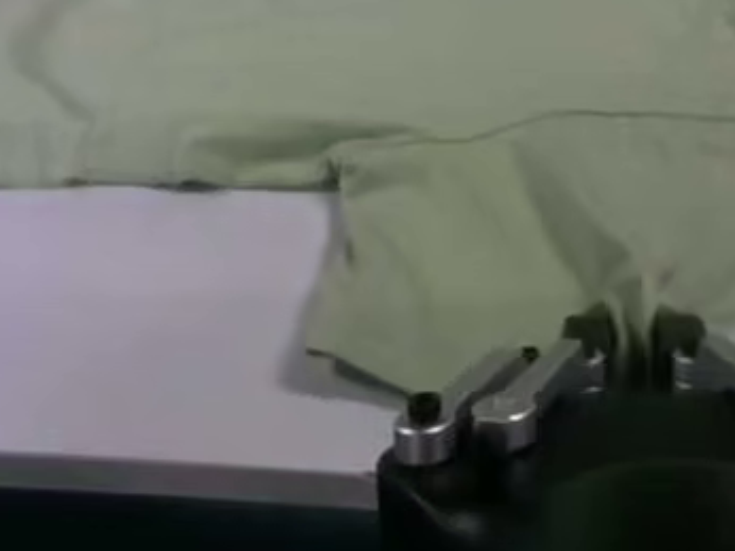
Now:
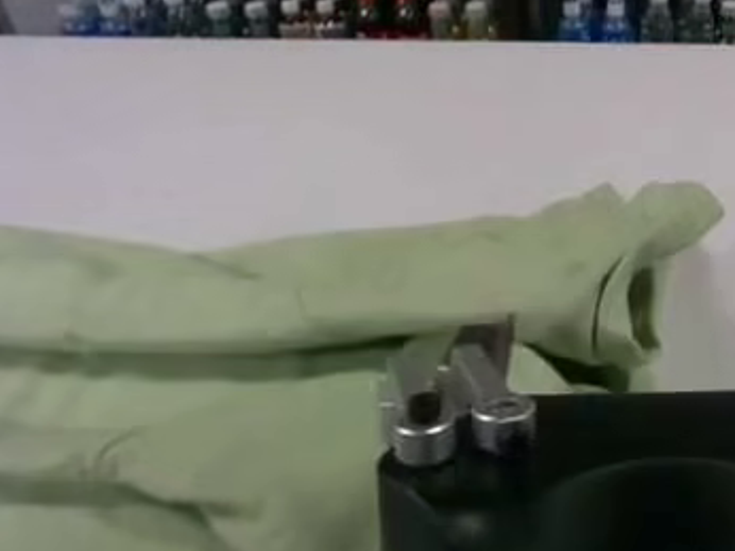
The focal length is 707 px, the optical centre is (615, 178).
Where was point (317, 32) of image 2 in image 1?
out of view
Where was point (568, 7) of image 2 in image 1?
out of view
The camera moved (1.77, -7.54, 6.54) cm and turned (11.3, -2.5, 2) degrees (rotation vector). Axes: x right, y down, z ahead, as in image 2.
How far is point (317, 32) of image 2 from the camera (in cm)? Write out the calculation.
Same point in image 1: out of view, so can't triangulate
Estimated depth ≈ 134.8 cm
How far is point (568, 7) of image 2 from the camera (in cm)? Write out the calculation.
Same point in image 1: out of view, so can't triangulate
Estimated depth ≈ 134.6 cm
